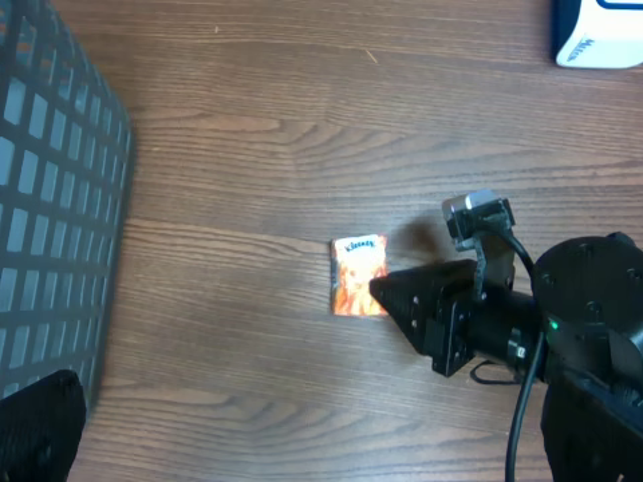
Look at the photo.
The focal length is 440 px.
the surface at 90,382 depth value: 39.6 cm.
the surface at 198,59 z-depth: 46.9 cm.
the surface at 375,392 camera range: 42.1 cm.
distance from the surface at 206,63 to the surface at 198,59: 1.0 cm.
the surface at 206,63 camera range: 46.9 cm.
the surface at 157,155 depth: 45.6 cm.
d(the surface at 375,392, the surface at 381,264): 12.4 cm.
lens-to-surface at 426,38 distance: 46.8 cm.
